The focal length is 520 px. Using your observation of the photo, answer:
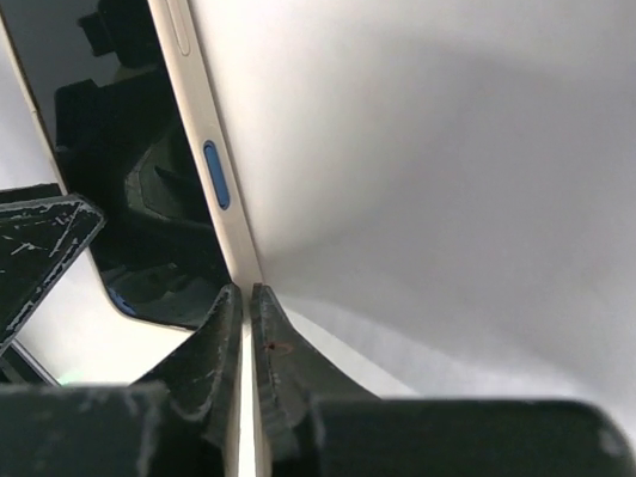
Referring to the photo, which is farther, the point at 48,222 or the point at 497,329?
the point at 48,222

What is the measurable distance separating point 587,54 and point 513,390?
70 millimetres

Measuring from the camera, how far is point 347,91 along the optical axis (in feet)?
0.372

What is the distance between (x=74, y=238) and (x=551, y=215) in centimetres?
13.0

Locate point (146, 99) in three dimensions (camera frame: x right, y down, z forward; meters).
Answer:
(-0.047, -0.038, 0.135)

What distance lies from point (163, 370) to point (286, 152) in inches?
2.53

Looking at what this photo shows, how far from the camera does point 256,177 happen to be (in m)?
0.136

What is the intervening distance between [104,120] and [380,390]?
109 millimetres

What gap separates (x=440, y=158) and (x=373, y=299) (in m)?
0.041

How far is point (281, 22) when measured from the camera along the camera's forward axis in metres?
0.115

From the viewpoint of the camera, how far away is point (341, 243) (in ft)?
0.429

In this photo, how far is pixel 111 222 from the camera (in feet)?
0.530

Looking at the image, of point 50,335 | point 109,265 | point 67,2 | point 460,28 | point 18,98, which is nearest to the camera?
point 460,28

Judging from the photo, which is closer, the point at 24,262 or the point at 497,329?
the point at 497,329

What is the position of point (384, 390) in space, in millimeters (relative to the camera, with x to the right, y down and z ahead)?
(17, 41, 142)

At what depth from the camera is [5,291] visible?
0.145m

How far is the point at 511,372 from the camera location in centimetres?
11.7

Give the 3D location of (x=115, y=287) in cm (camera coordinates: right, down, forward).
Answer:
(-7.3, 1.8, 17.7)

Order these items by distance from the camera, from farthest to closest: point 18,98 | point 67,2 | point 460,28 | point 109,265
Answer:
point 18,98, point 109,265, point 67,2, point 460,28

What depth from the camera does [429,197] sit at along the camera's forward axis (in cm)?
11.2

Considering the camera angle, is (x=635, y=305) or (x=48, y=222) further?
(x=48, y=222)

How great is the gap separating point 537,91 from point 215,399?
73 mm

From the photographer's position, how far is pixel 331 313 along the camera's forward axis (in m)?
0.142
